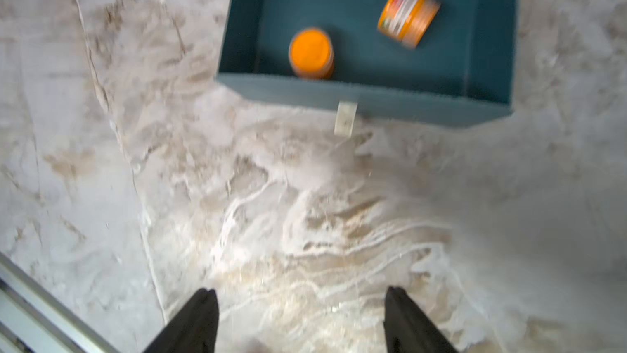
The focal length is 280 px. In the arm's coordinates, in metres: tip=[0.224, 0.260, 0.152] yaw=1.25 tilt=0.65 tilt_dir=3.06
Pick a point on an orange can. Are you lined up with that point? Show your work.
Orange can: pixel (410, 9)
Going straight down, the gripper lands at: (332, 240)
Offset right in the image ≈ 0.063 m
Offset up in the image ≈ 0.161 m
Image right, in the arm's axes = (cos(yaw), sin(yaw)) = (cos(1.25), sin(1.25)) = (0.315, 0.949)
Image up, in the arm's axes = (-sin(yaw), cos(yaw)) = (-0.949, 0.315)
Move = offset right · image right + offset up · image up = 0.063 · (0.315, 0.949) + 0.161 · (-0.949, 0.315) = (-0.133, 0.111) m
Goal = tip + move = (0.224, 0.260) + (-0.133, 0.111) = (0.091, 0.371) m
Distance to move = √((-0.133)² + 0.111²) = 0.173 m
Lined up (within 0.02 m)? 0.173 ≥ 0.02, so no
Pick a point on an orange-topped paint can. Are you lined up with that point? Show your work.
Orange-topped paint can: pixel (311, 53)
Going straight down, the gripper lands at: (332, 240)
Offset right in the image ≈ -0.011 m
Offset up in the image ≈ 0.131 m
Image right, in the arm's axes = (cos(yaw), sin(yaw)) = (cos(1.25), sin(1.25)) = (0.315, 0.949)
Image up, in the arm's axes = (-sin(yaw), cos(yaw)) = (-0.949, 0.315)
Move = offset right · image right + offset up · image up = -0.011 · (0.315, 0.949) + 0.131 · (-0.949, 0.315) = (-0.128, 0.031) m
Goal = tip + move = (0.224, 0.260) + (-0.128, 0.031) = (0.096, 0.291) m
Distance to move = √((-0.128)² + 0.031²) = 0.132 m
Lined up (within 0.02 m)? 0.132 ≥ 0.02, so no
